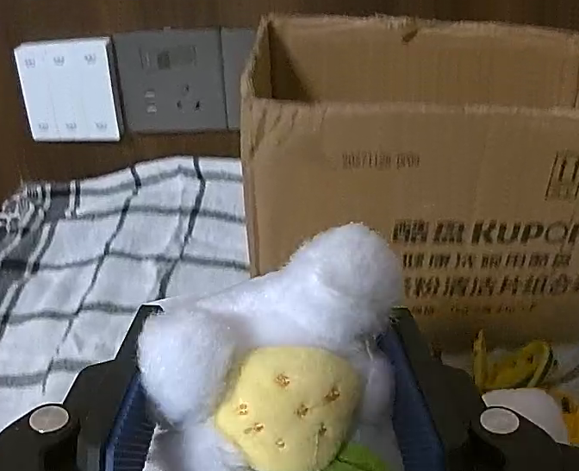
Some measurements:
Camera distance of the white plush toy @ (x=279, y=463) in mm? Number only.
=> 87
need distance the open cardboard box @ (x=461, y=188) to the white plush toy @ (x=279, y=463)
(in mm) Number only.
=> 171
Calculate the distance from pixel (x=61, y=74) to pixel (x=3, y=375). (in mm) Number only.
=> 243
